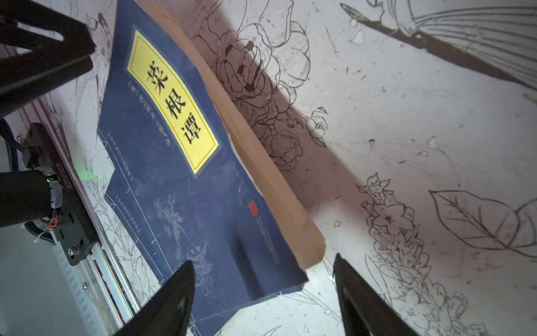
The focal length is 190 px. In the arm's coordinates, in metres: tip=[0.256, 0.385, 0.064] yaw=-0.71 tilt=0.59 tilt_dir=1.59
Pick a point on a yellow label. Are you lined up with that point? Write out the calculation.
Yellow label: pixel (148, 67)
Where the gripper would land: (264, 267)
Error right in the picture ~ -0.088 m
Error up in the picture ~ 0.112 m
Picture right, in the arm's axes = (cos(yaw), sin(yaw)) = (cos(-0.71), sin(-0.71)) = (0.758, -0.652)
Picture up, in the arm's axes = (-sin(yaw), cos(yaw)) = (0.652, 0.758)
Move = error right * picture right + error up * picture up = -0.088 * (0.758, -0.652) + 0.112 * (0.652, 0.758) = (0.006, 0.142) m
Goal = tip + move = (0.256, 0.385) + (0.006, 0.142) = (0.262, 0.527) m
Length of the move = sqrt(0.006**2 + 0.142**2) = 0.142 m
Lined up (within 0.02 m)? 0.142 >= 0.02, so no
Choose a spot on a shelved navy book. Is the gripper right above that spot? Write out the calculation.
Shelved navy book: pixel (187, 202)
Where the gripper would land: (264, 267)
Error right in the picture ~ -0.065 m
Error up in the picture ~ 0.023 m
Picture right, in the arm's axes = (cos(yaw), sin(yaw)) = (cos(-0.71), sin(-0.71)) = (0.758, -0.652)
Picture up, in the arm's axes = (-sin(yaw), cos(yaw)) = (0.652, 0.758)
Move = error right * picture right + error up * picture up = -0.065 * (0.758, -0.652) + 0.023 * (0.652, 0.758) = (-0.034, 0.060) m
Goal = tip + move = (0.256, 0.385) + (-0.034, 0.060) = (0.222, 0.445) m
Length of the move = sqrt((-0.034)**2 + 0.060**2) = 0.069 m
Lined up (within 0.02 m)? 0.069 >= 0.02, so no
